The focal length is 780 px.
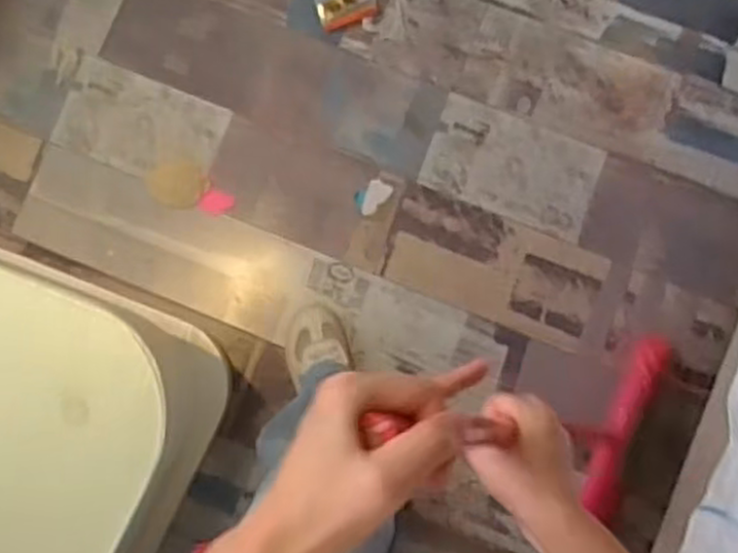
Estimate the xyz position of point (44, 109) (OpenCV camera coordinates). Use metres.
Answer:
(-0.546, -0.281, 1.258)

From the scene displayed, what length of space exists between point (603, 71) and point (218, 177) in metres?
0.664

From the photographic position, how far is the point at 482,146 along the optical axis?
4.269 ft

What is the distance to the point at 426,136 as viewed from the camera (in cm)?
129.8

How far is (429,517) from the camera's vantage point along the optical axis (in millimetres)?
1266

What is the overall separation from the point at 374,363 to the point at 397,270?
0.158 metres

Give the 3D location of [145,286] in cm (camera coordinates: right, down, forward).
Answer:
(-37.5, 1.7, 127.6)

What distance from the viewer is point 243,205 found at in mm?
1276

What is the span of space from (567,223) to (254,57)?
58.6 cm

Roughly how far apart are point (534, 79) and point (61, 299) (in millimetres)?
885

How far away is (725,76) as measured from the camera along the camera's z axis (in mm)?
1330

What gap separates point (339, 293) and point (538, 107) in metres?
0.451

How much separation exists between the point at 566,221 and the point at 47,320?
34.28 inches

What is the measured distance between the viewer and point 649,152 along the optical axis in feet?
4.316

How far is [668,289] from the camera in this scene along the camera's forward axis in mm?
1322

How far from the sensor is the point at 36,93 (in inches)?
49.45

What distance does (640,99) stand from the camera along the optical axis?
1317 millimetres

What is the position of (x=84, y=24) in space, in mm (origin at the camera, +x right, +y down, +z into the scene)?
(-480, -424, 1262)
